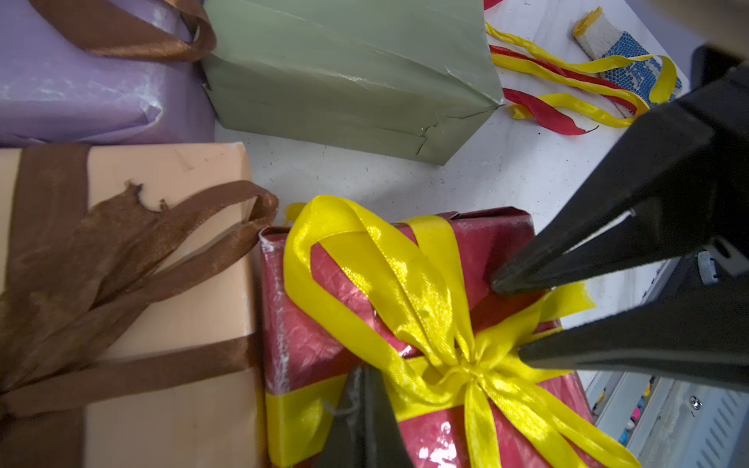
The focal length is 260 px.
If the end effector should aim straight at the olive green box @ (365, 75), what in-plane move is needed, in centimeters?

0 cm to the left / 9 cm up.

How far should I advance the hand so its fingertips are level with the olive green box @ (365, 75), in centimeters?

10 cm.

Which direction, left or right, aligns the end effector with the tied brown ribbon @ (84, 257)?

Left.

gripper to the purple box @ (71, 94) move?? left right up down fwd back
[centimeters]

11 cm to the left / 9 cm up / 4 cm forward.

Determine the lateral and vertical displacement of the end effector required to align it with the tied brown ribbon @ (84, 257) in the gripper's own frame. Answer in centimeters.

9 cm to the left / 4 cm up.

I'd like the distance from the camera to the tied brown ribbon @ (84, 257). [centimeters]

9 cm.

